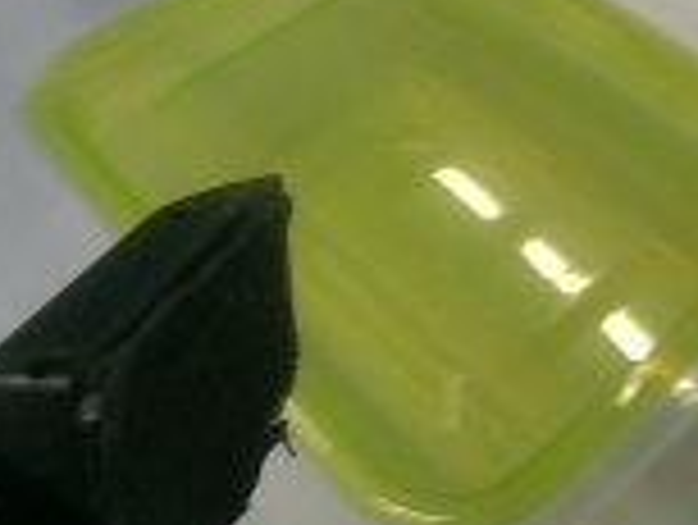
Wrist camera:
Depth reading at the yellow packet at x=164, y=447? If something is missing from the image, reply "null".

null

Find the distance between the box at x=453, y=194 and the camera. If something is missing from the image, reply "null".

around 24.9 centimeters

